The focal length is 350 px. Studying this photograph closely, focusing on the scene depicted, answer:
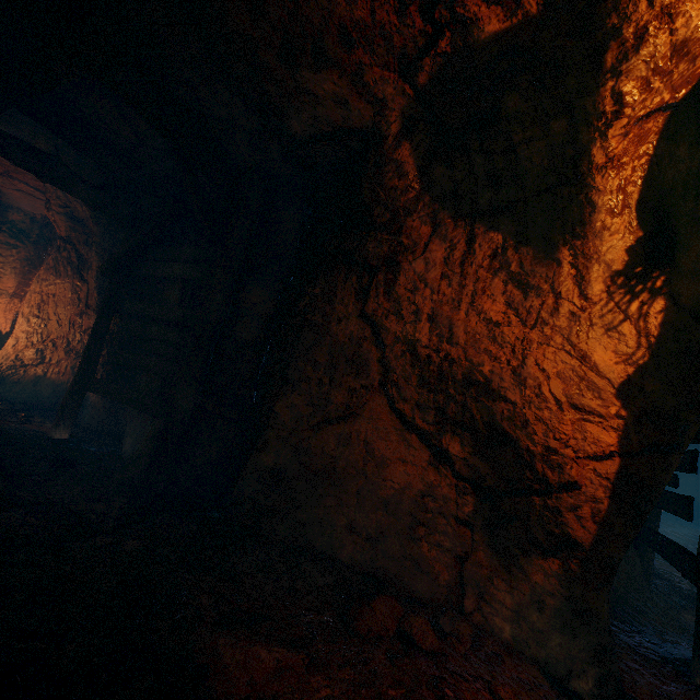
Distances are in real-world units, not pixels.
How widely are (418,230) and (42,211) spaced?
10.6 m

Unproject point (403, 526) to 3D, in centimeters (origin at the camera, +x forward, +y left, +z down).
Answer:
(345, -52, 174)

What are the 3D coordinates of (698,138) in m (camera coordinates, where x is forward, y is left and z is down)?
(2.49, -2.48, -1.51)

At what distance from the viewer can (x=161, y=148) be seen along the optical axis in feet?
16.7

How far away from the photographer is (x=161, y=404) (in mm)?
4785

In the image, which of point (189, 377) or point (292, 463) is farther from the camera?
point (189, 377)

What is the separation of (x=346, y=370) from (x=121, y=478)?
300 cm

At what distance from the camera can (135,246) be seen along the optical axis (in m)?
5.59

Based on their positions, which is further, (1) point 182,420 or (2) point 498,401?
(1) point 182,420

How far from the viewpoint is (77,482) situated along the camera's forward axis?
3902mm

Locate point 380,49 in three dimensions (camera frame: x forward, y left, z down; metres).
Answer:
(2.95, -0.25, -2.53)

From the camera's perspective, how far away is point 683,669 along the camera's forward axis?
10.7 ft

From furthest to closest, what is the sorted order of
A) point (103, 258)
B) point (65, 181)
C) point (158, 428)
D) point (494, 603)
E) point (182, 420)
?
point (103, 258), point (65, 181), point (158, 428), point (182, 420), point (494, 603)

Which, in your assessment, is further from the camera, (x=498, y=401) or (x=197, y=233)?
(x=197, y=233)

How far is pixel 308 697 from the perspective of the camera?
1867 mm

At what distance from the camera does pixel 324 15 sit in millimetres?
2809

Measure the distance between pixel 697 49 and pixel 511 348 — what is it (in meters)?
2.27

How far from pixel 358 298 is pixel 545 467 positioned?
248cm

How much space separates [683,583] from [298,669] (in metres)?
7.19

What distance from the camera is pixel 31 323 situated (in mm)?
7711

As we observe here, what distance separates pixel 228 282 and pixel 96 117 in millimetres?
2942

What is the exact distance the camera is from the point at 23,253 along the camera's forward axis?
30.4ft

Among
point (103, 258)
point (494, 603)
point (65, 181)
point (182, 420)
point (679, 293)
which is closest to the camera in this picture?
point (679, 293)
